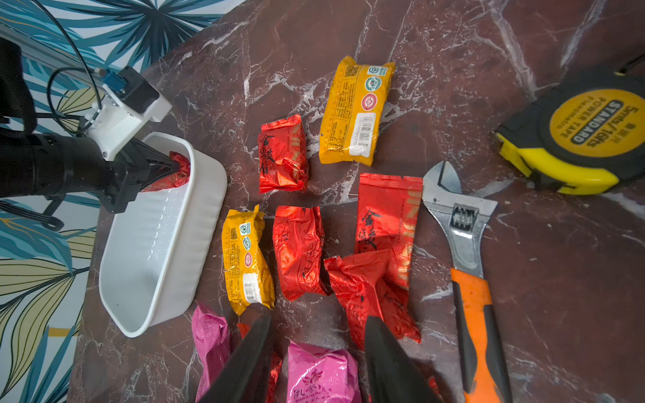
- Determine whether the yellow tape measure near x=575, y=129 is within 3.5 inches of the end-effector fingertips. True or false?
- false
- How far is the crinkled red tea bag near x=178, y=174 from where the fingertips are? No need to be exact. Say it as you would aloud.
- fourteen inches
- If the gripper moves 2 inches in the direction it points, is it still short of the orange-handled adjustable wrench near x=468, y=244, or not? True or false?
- true
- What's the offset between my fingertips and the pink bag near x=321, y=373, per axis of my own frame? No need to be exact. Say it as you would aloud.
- right zero inches, down four inches, forward one inch
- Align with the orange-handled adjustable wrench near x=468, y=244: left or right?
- right
